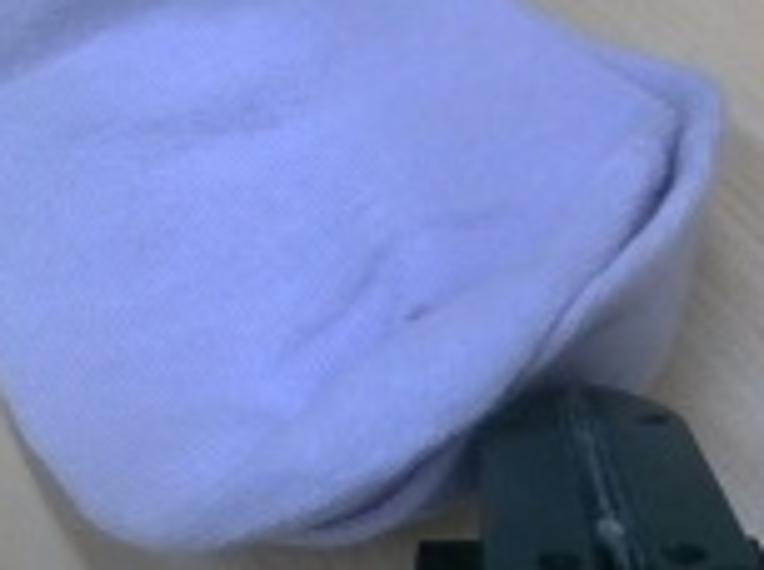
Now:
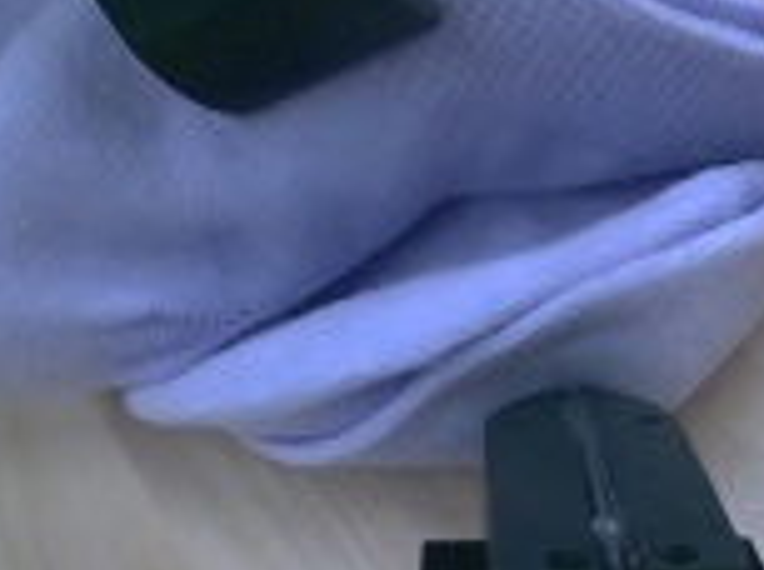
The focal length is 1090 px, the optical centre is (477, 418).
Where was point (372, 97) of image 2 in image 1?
moved
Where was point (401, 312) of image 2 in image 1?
moved
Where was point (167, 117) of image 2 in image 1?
moved
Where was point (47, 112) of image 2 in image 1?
moved
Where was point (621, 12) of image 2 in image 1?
moved
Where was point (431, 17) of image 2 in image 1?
moved
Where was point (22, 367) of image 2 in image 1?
moved
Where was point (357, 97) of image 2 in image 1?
moved
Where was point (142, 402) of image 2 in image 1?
moved
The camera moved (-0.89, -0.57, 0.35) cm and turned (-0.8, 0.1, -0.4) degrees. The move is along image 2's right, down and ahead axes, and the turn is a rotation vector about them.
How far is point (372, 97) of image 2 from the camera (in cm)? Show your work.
Same point in image 1: it moved, so can't triangulate
Estimated depth ≈ 9.6 cm
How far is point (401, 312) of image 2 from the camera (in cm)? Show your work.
Same point in image 1: it moved, so can't triangulate
Estimated depth ≈ 9.9 cm
